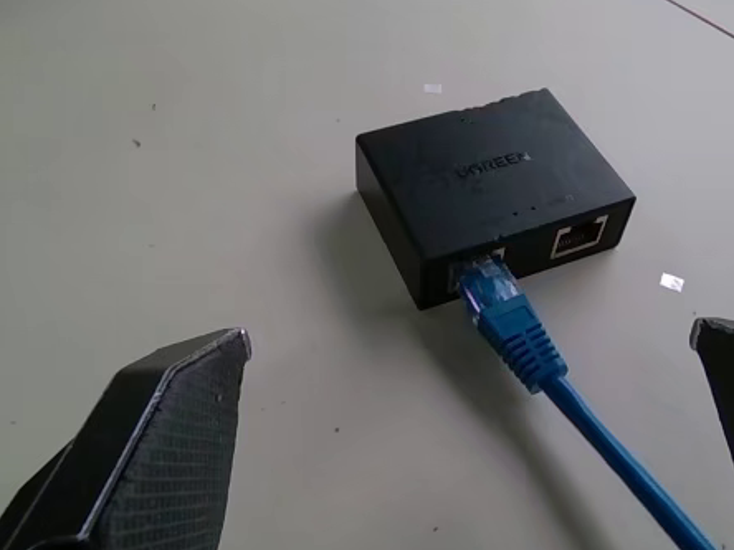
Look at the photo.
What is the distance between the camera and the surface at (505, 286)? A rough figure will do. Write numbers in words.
Six inches.

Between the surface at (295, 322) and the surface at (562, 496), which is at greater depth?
The surface at (295, 322).

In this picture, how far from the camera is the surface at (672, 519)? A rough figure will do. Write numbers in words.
Four inches.

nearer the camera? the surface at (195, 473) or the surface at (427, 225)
The surface at (195, 473).

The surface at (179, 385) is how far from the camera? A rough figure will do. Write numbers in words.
Three inches.

